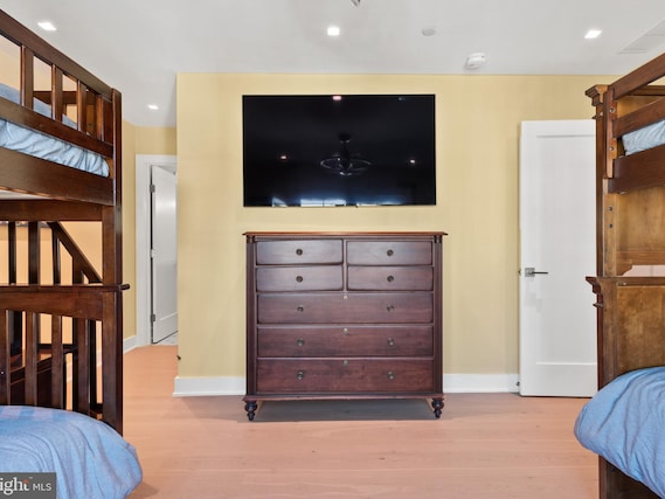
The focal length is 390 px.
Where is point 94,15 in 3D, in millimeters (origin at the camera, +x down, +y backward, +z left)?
(-1343, -2300, 1366)

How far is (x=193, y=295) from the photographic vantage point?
303 cm

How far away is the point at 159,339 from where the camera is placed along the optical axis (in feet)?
14.7

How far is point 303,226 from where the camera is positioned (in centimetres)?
300

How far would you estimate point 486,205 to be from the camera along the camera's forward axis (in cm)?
297

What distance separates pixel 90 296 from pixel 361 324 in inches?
58.4

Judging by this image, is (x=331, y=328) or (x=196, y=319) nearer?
(x=331, y=328)

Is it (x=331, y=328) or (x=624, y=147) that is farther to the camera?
(x=331, y=328)

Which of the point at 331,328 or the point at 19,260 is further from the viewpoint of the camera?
the point at 19,260

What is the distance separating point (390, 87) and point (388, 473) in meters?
2.59

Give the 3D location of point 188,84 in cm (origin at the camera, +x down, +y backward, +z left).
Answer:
(-125, -301, 109)

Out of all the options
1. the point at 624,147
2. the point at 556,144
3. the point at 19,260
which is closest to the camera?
the point at 624,147

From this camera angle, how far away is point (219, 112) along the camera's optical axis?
302 cm

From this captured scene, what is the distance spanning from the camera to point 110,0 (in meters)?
2.17

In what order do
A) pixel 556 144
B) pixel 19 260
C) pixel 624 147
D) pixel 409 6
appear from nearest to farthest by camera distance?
pixel 624 147, pixel 409 6, pixel 556 144, pixel 19 260

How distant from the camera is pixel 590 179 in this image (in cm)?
279

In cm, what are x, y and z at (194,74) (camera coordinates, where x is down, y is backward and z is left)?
(-133, -301, 104)

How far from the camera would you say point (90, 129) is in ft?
5.86

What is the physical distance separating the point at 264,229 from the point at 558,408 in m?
2.45

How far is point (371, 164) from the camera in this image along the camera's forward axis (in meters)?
2.92

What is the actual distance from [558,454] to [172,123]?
427 centimetres

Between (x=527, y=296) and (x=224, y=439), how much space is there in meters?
2.27

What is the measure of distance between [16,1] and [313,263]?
2149mm
